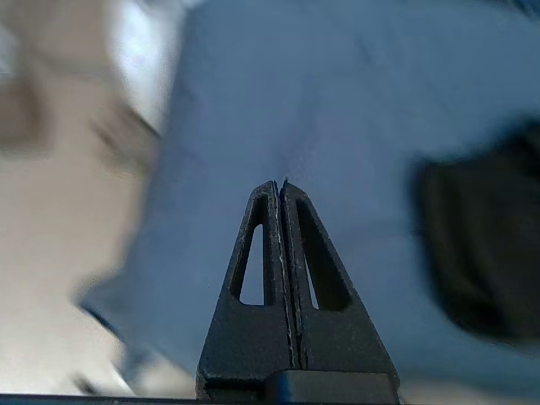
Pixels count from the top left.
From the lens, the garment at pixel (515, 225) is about 0.605 meters away.
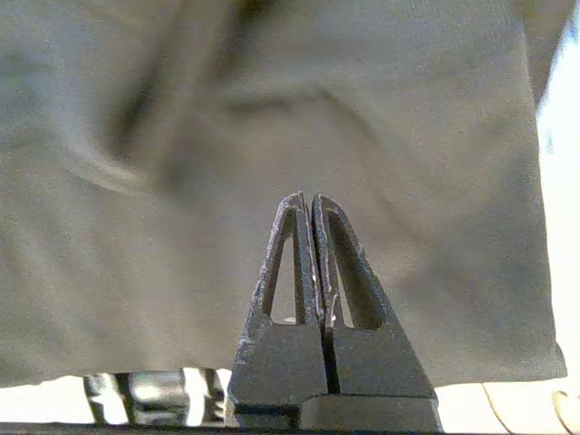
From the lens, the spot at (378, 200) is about 0.256 meters away.
